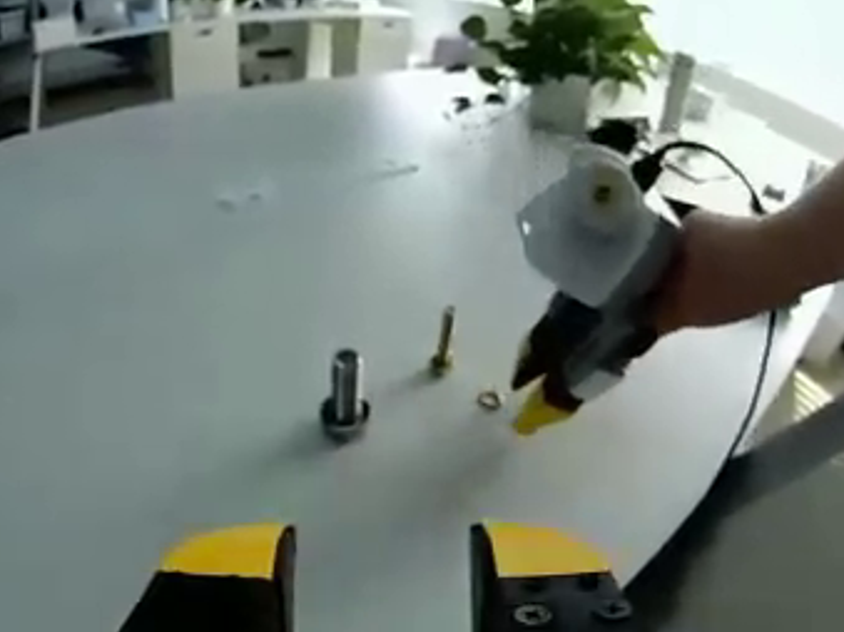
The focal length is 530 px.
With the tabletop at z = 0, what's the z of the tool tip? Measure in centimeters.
17.5

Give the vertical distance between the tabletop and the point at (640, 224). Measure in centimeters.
18.6

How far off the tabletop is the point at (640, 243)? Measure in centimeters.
17.7

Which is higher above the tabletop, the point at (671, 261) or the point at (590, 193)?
point at (590, 193)

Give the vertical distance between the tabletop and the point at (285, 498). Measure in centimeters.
0.0

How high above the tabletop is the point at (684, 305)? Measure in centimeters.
14.5

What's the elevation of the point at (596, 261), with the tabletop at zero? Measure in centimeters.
16.2

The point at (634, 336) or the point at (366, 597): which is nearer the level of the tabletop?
point at (366, 597)

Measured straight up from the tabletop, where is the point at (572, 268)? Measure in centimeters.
15.5

